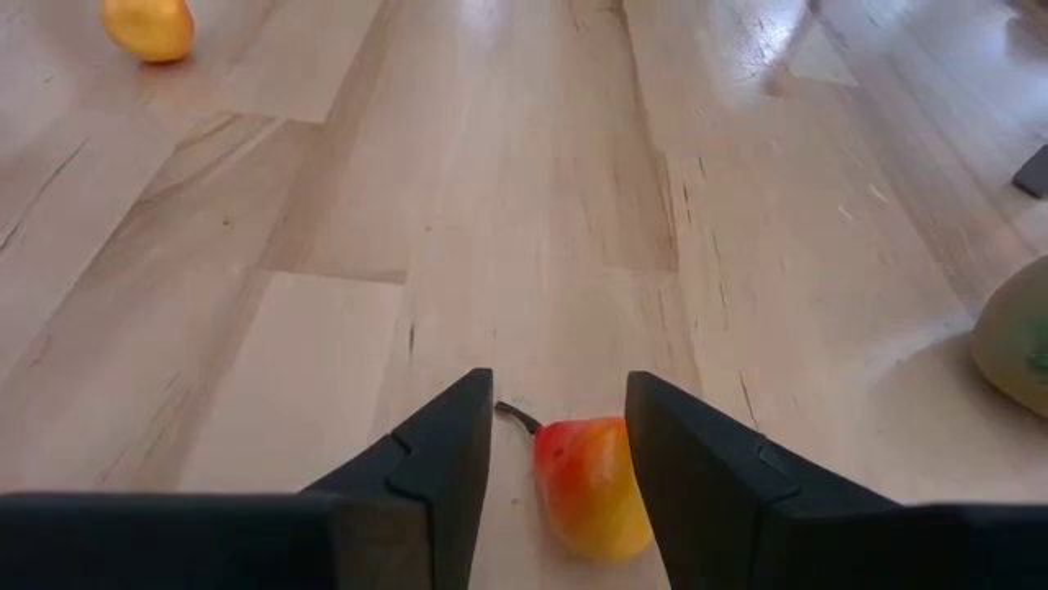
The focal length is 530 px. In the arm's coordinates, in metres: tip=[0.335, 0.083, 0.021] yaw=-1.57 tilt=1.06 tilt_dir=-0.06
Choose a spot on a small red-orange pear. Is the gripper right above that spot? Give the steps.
Small red-orange pear: at (591, 482)
Where the gripper would land: (554, 433)
Error right in the image ~ 0.006 m
Error up in the image ~ -0.014 m
Image right, in the arm's axes = (cos(yaw), sin(yaw)) = (cos(-1.57), sin(-1.57)) = (0.001, -1.000)
Image up, in the arm's axes = (-sin(yaw), cos(yaw)) = (1.000, 0.001)
Move = error right * image right + error up * image up = 0.006 * (0.001, -1.000) + (-0.014) * (1.000, 0.001) = (-0.014, -0.006) m
Target = tip + move = (0.335, 0.083) + (-0.014, -0.006) = (0.321, 0.077) m
Length of the move = sqrt((-0.014)**2 + (-0.006)**2) = 0.015 m
Lined up (within 0.02 m)? 0.015 < 0.02, so yes
